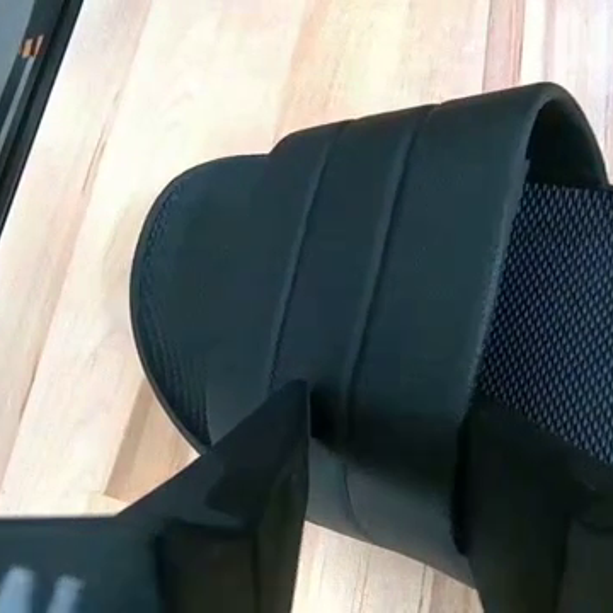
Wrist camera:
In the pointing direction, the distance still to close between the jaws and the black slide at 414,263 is 7 mm.
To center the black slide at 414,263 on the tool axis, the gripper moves 6 mm to the right and 26 mm up.
